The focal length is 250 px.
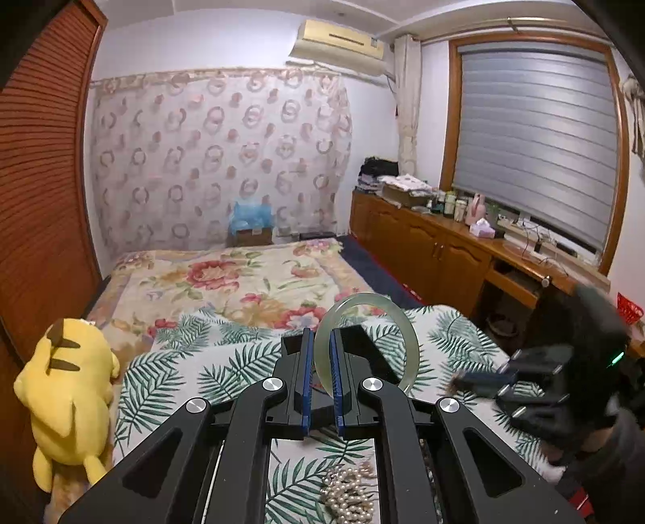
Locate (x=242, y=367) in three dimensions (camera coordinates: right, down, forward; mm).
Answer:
(-123, 142, 348)

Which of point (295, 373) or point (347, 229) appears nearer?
point (295, 373)

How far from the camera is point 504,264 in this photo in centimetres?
113.4

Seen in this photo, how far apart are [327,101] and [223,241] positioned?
1551 millimetres

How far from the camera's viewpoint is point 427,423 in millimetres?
63

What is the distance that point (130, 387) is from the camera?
0.864 feet

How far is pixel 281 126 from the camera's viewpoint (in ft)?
5.874

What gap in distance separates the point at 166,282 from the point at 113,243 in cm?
124.2

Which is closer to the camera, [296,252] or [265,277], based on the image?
[265,277]

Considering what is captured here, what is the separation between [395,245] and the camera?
1.881 metres

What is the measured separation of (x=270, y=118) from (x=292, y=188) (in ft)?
2.154

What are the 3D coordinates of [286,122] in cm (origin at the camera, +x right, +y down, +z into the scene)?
(-29.6, -127.1, 178.7)

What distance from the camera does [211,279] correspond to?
109.7 centimetres

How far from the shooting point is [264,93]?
5.213ft

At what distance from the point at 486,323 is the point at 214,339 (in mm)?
1610

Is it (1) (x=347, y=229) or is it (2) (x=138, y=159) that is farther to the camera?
(1) (x=347, y=229)

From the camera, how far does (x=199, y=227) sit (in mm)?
1887

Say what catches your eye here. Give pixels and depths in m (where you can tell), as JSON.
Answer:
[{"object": "floral bed", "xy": [226, 278], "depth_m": 1.110}, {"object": "wooden wardrobe", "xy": [36, 194]}, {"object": "wooden sideboard", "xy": [435, 242], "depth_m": 1.509}, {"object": "leaf-print cloth", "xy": [169, 379], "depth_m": 0.300}, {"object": "yellow plush toy", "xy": [69, 399]}, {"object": "pale green jade bangle", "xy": [407, 335]}]
